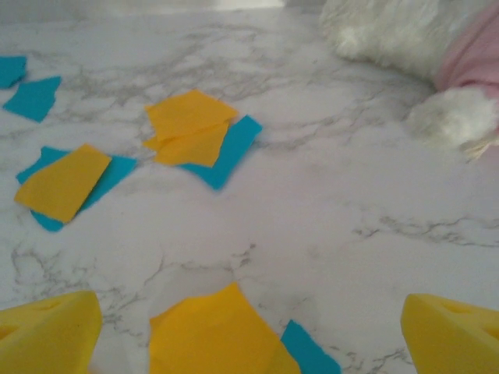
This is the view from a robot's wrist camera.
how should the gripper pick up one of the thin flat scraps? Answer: Pinch gently at a raised edge.
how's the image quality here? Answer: Soft, slightly blurry and low-res.
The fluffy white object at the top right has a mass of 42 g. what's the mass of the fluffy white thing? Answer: Its mass is 42 g.
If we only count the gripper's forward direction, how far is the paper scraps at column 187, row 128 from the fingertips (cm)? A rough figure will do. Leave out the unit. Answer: 18
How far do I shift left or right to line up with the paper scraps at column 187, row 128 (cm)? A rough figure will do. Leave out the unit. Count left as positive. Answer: 5
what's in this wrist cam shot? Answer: Yellow-orange and blue scraps lie on a white marble-patterned surface, with a fluffy white object and some pink material at the top right and yellow gripper fingers at the bottom corners.
